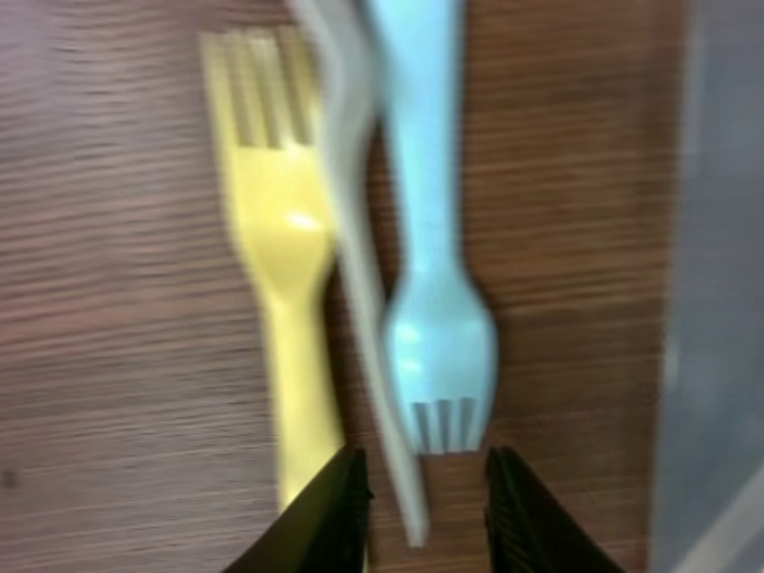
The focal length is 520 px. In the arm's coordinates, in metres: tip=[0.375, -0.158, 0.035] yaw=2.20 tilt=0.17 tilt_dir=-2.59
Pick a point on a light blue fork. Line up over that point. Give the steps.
Light blue fork: pixel (440, 327)
Where the gripper would land: (426, 378)
Offset right in the image: about 0.004 m
Offset up in the image: about 0.014 m
Image right, in the arm's axes = (cos(yaw), sin(yaw)) = (cos(2.20), sin(2.20)) = (-0.589, 0.808)
Image up, in the arm's axes = (-sin(yaw), cos(yaw)) = (-0.808, -0.589)
Move = offset right * image right + offset up * image up = 0.004 * (-0.589, 0.808) + 0.014 * (-0.808, -0.589) = (-0.014, -0.005) m
Goal = tip + move = (0.375, -0.158) + (-0.014, -0.005) = (0.361, -0.163) m
Length of the move = sqrt((-0.014)^2 + (-0.005)^2) = 0.015 m
Lined up before the move (within 0.02 m)? 0.015 < 0.02, so yes
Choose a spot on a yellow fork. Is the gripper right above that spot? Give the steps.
Yellow fork: pixel (260, 70)
Where the gripper would land: (426, 378)
Offset right in the image: about -0.037 m
Offset up in the image: about 0.073 m
Image right, in the arm's axes = (cos(yaw), sin(yaw)) = (cos(2.20), sin(2.20)) = (-0.589, 0.808)
Image up, in the arm's axes = (-sin(yaw), cos(yaw)) = (-0.808, -0.589)
Move = offset right * image right + offset up * image up = -0.037 * (-0.589, 0.808) + 0.073 * (-0.808, -0.589) = (-0.037, -0.073) m
Goal = tip + move = (0.375, -0.158) + (-0.037, -0.073) = (0.338, -0.231) m
Length of the move = sqrt((-0.037)^2 + (-0.073)^2) = 0.082 m
Lined up (within 0.02 m)? 0.082 >= 0.02, so no
